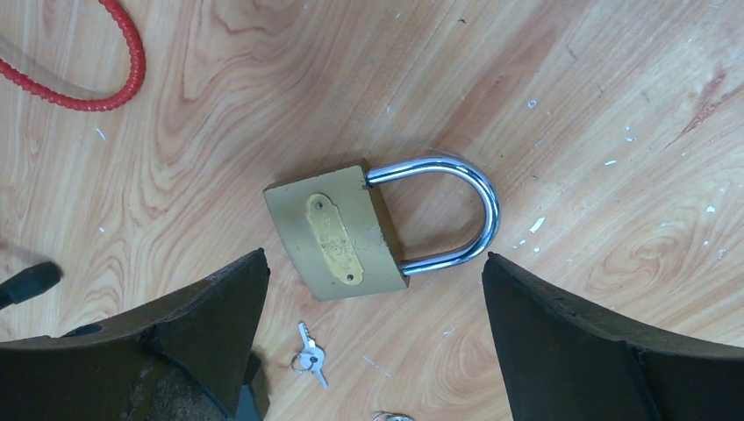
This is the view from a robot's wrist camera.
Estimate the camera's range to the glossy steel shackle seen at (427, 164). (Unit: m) about 0.157 metres
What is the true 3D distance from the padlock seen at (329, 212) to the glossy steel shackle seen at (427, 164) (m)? about 0.048 metres
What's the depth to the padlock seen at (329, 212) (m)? about 0.169 metres
